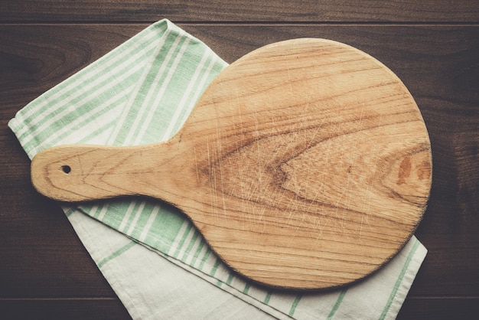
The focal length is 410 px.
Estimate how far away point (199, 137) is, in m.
0.399
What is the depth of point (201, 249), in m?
0.412
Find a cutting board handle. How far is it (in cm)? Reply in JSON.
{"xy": [97, 171], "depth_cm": 39.5}
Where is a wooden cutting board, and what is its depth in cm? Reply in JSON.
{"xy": [279, 164], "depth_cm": 39.7}
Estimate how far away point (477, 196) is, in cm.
42.9
